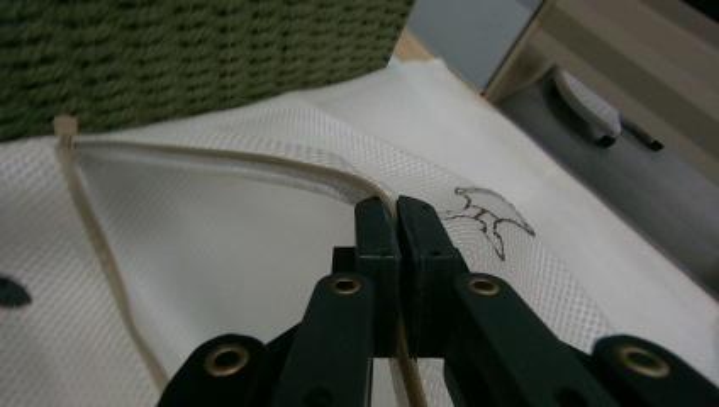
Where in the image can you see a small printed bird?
(487,211)

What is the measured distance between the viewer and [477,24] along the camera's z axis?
4.362 feet

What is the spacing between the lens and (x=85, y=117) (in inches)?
8.38

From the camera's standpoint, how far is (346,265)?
0.290ft

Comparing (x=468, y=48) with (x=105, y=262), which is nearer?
(x=105, y=262)

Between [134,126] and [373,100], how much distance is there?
0.655ft

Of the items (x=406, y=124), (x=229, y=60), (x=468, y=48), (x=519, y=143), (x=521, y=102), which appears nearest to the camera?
(x=229, y=60)

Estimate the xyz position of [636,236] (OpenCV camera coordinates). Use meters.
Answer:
(0.264, 0.032, 0.347)

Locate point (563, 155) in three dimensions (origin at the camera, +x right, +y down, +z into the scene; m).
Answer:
(0.832, -0.195, 1.487)

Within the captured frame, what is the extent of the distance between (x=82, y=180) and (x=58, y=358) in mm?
98

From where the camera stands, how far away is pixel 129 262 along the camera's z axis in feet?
0.68

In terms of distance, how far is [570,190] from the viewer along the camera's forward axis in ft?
1.19

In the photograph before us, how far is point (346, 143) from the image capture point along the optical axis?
0.967 ft

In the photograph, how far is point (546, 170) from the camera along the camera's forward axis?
0.37 m

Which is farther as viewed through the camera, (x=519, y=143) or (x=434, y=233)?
(x=519, y=143)

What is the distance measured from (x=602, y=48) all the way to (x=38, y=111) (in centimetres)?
139.4

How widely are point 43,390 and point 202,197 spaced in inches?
4.84

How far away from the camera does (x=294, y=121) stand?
0.968 feet
